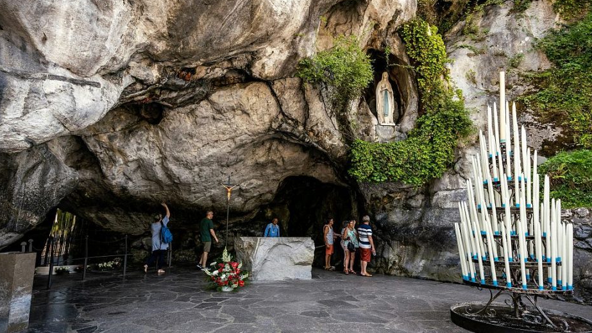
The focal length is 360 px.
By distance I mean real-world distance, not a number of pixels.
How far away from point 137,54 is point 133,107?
2.87 meters

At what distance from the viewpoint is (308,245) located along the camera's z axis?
29.0 feet

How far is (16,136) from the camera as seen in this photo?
4.64 m

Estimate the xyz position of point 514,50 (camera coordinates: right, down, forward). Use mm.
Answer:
(6571, -3496, 10788)

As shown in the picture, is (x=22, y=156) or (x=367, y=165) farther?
(x=367, y=165)

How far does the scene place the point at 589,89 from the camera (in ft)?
31.1

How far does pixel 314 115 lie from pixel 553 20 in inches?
313

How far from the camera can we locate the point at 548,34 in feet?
34.8

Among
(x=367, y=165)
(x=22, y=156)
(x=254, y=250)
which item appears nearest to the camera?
(x=22, y=156)

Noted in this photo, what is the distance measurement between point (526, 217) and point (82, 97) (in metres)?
6.15

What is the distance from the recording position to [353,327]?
4.76 m

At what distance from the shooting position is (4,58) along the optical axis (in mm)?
4265

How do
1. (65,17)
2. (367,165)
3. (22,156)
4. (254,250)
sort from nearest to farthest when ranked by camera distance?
(65,17) < (22,156) < (254,250) < (367,165)

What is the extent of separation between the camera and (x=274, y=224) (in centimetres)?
1085

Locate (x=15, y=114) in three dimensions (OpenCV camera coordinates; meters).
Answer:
(-3.45, -0.64, 4.46)

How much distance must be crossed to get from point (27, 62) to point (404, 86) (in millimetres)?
9867

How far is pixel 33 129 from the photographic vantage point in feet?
15.4

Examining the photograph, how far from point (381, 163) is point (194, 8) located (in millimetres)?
6507

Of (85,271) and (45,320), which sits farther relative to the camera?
(85,271)

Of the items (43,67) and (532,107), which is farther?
(532,107)

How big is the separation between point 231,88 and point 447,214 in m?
6.32

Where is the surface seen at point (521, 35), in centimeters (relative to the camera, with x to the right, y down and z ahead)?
(684, -396, 1084)

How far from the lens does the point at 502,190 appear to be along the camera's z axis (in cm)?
461
